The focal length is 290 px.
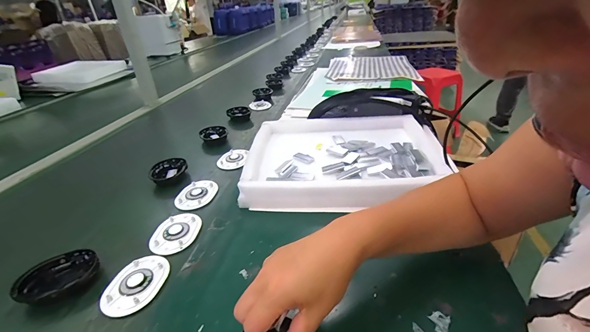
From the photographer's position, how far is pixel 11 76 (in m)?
1.135

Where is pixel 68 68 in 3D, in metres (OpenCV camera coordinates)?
(-1.120, -0.482, 1.417)

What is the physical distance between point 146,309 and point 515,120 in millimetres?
2558

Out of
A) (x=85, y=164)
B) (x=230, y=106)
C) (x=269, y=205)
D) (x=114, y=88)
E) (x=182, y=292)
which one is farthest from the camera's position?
(x=230, y=106)

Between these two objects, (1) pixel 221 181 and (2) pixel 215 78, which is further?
(2) pixel 215 78

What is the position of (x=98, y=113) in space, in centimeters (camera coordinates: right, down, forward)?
(-76.5, -20.3, 111.4)

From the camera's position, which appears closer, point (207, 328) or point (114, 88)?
point (207, 328)

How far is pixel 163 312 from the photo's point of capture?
329mm

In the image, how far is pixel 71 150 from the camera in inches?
28.79

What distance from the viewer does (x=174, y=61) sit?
6.127ft

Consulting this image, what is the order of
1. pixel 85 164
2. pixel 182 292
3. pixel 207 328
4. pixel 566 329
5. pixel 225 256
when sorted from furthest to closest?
pixel 85 164 → pixel 225 256 → pixel 182 292 → pixel 207 328 → pixel 566 329

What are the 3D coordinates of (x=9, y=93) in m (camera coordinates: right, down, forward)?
(-1.162, -0.296, 1.166)

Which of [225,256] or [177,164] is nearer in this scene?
[225,256]

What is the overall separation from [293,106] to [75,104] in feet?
3.000

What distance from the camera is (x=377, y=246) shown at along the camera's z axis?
275 mm

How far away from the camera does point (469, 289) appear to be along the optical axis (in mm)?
331

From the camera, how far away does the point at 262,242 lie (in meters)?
0.422

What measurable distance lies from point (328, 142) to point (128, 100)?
3.145 feet

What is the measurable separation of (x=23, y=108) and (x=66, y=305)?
109.5 cm

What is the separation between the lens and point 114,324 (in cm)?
33.0

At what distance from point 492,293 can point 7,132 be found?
1360mm

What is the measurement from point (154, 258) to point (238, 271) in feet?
0.422

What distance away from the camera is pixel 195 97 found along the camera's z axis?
127.4 centimetres
